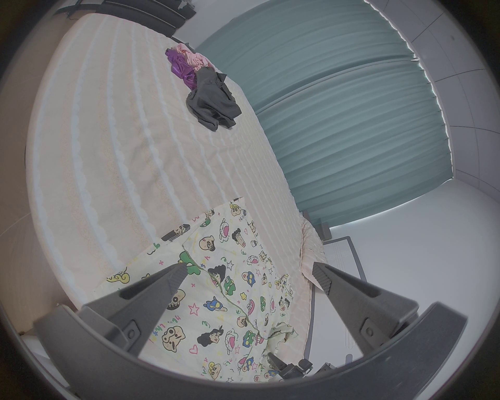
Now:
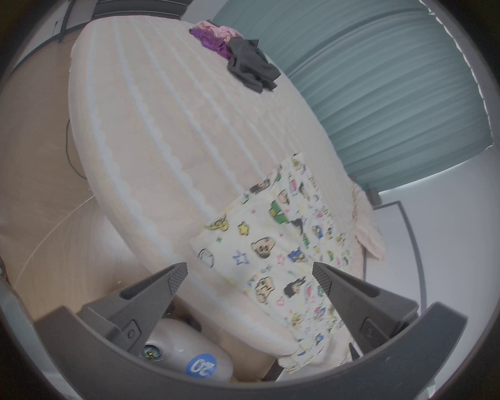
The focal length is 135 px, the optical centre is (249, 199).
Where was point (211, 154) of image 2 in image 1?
[131, 205]
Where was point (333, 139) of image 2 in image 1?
[289, 177]
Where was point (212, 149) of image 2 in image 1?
[134, 199]
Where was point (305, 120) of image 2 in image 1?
[260, 160]
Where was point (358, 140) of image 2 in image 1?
[313, 180]
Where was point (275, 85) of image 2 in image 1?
[234, 123]
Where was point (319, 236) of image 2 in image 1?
[252, 282]
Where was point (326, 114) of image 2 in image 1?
[286, 152]
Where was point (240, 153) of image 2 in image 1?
[165, 202]
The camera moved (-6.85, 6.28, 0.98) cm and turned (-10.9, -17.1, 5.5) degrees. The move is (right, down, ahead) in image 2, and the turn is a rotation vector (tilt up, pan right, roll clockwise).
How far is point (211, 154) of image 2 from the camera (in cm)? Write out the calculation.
Match in image 1: (131, 205)
Lens distortion: too large to triangulate
Estimated depth ≈ 21.7 cm
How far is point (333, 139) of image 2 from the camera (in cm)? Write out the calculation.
Match in image 1: (289, 177)
Lens distortion: too large to triangulate
Estimated depth ≈ 129.6 cm
